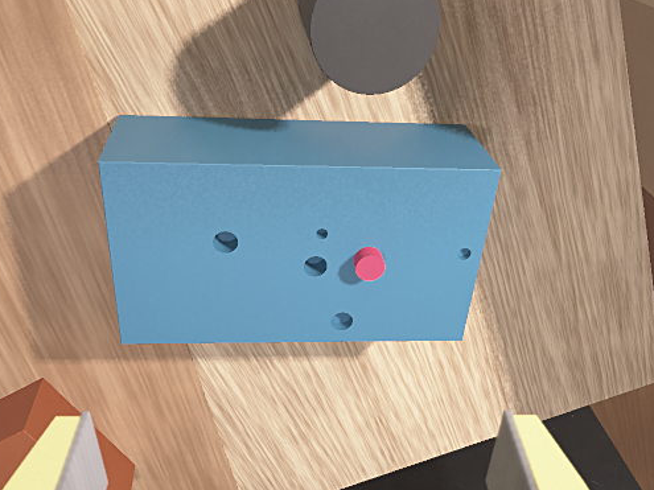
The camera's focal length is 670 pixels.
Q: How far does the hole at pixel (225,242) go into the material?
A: 0.013 m
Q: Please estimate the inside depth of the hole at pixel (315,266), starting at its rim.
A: 0.014 m
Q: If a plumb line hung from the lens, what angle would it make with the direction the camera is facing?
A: 30 deg
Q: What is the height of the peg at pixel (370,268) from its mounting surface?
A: 0.010 m
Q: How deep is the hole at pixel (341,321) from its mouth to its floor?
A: 0.007 m
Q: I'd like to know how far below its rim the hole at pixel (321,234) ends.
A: 0.007 m
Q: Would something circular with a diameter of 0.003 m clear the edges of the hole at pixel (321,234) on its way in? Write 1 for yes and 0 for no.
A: 1
